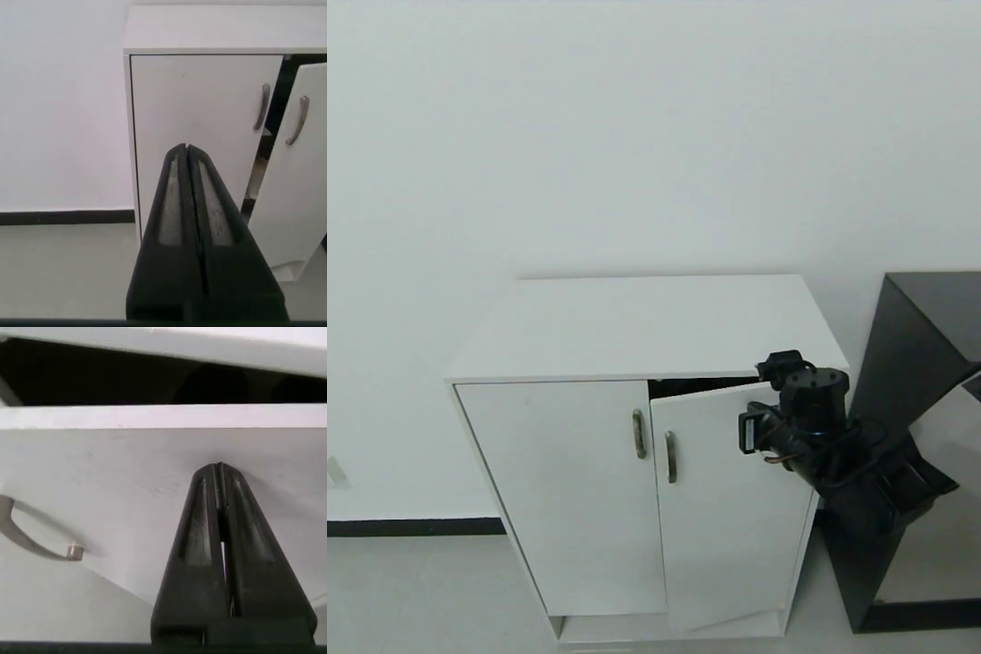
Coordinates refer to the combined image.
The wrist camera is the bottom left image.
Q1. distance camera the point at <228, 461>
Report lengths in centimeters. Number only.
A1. 18.2

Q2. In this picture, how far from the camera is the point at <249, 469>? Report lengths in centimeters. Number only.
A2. 18.4

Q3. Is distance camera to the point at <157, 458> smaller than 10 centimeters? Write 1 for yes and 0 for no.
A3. 0

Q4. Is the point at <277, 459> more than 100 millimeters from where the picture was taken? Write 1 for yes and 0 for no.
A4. 1

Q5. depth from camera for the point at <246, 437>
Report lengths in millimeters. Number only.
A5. 159

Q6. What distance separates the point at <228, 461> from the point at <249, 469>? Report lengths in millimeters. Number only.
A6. 15

